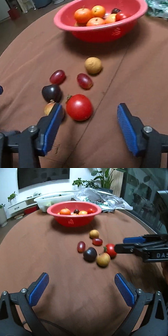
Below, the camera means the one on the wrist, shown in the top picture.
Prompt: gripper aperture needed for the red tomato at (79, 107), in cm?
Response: I'd put it at 3.3 centimetres.

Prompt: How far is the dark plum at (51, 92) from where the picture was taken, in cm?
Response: The camera is 16.3 centimetres from the dark plum at (51, 92).

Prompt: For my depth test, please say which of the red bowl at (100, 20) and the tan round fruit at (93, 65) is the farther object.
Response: I think the red bowl.

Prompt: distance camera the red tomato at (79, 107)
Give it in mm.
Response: Around 137 millimetres.

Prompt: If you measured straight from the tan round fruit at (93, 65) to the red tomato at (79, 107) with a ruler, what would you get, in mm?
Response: Close to 67 millimetres.

